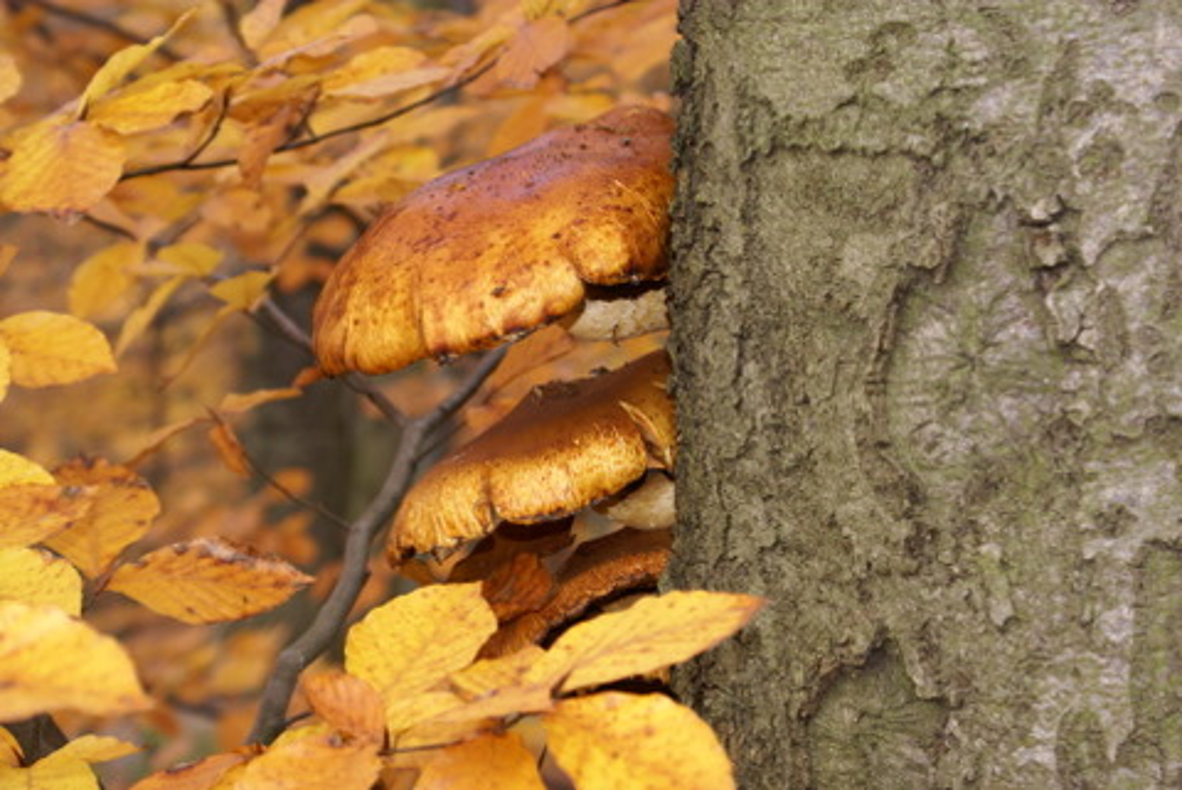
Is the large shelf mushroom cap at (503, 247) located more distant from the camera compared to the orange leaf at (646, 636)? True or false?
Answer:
true
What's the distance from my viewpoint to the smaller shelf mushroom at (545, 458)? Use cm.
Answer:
about 71.4 cm
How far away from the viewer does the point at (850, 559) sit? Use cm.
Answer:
about 61.3 cm
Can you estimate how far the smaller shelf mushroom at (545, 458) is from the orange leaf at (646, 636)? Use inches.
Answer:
about 7.9 in
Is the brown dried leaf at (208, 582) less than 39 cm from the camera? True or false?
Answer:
false
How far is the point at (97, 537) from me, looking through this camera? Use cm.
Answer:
about 70.4 cm
